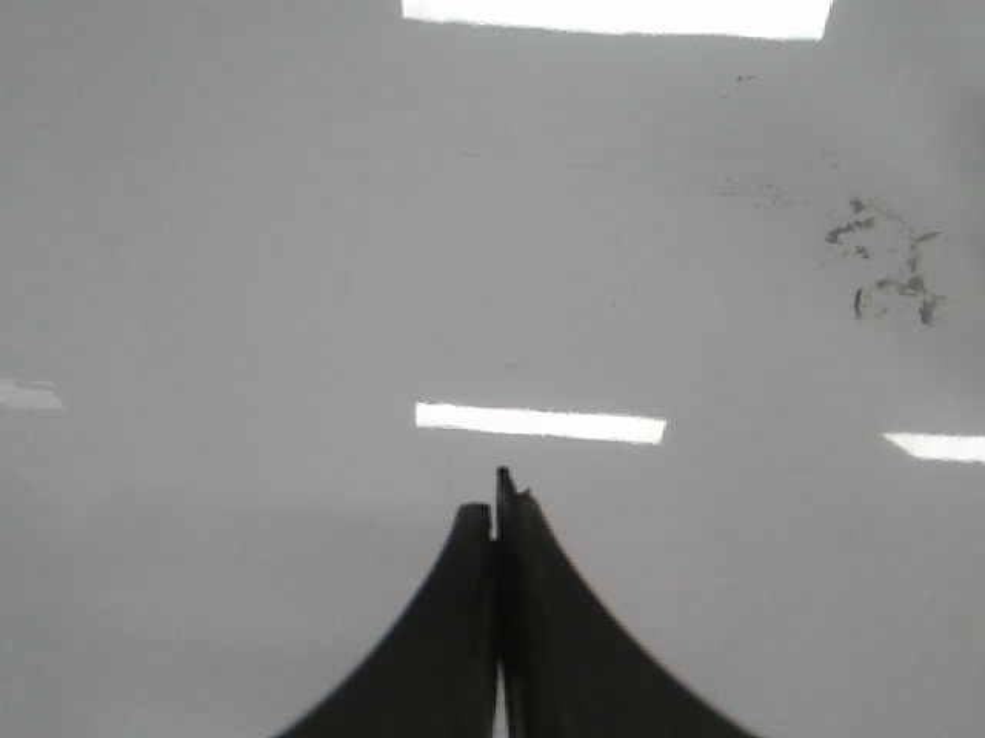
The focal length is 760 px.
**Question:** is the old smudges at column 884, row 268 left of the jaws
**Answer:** no

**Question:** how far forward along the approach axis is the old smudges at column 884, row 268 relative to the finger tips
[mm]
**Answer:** 242 millimetres

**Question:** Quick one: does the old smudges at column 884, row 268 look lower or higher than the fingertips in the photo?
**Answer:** higher

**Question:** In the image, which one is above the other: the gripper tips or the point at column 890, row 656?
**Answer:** the gripper tips

